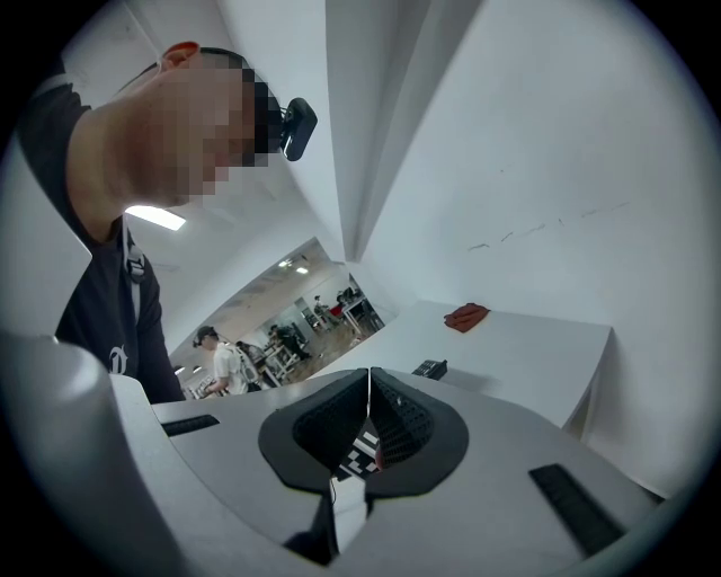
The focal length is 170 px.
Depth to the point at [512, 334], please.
332 millimeters, roughly.

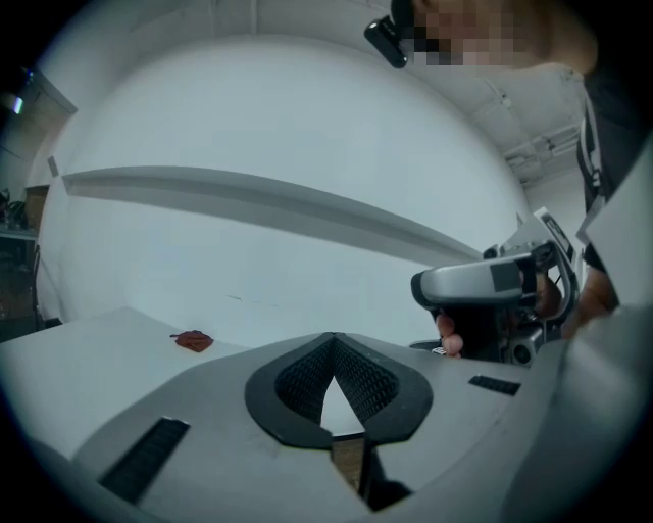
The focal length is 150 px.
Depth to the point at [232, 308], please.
571 millimeters, roughly.

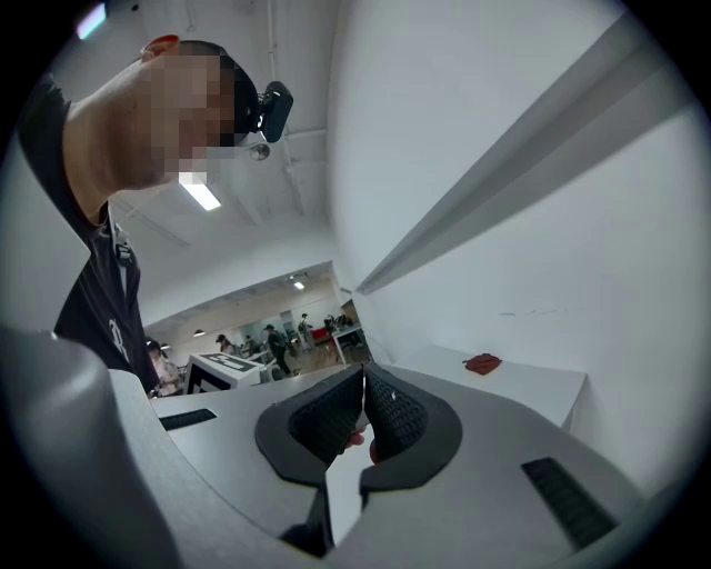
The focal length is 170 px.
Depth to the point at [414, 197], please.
598 millimeters, roughly.

